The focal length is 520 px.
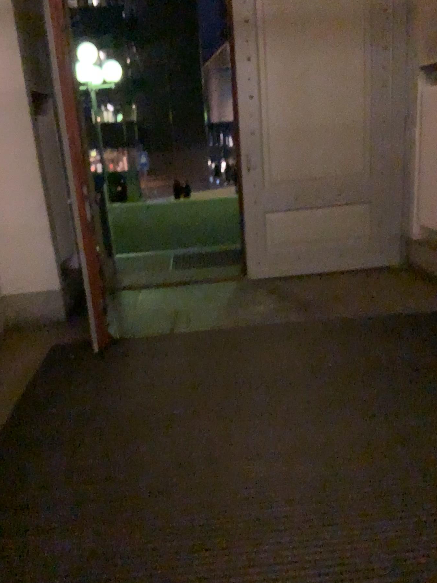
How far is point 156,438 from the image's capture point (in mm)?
2683

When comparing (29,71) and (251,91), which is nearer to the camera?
(29,71)

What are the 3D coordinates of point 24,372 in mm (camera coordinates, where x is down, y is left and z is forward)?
(548, 1312, 3560)

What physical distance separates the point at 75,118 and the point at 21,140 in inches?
35.3

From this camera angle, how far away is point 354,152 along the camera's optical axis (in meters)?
4.81

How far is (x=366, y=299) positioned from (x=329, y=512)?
259 centimetres

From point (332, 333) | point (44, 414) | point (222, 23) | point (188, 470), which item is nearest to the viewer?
point (188, 470)

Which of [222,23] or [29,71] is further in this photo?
[222,23]

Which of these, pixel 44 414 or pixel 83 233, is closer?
pixel 44 414

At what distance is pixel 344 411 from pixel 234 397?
2.04ft

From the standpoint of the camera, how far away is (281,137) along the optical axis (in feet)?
15.6

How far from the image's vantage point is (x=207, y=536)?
2.02 meters

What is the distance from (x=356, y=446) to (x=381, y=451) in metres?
0.11

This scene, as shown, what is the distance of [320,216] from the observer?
497cm

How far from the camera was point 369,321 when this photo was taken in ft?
13.0

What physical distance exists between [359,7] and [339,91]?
2.24ft

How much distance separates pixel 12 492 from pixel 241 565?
3.64ft

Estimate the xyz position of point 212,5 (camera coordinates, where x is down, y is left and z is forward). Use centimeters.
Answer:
(-254, 5, 460)

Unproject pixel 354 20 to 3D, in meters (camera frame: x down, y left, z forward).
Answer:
(-2.33, -1.17, 4.47)

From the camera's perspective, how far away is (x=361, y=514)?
6.81 ft

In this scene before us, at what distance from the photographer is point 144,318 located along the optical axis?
4.38 m

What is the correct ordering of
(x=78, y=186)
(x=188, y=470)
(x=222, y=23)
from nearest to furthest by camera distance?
(x=188, y=470) → (x=78, y=186) → (x=222, y=23)

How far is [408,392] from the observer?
9.64 feet
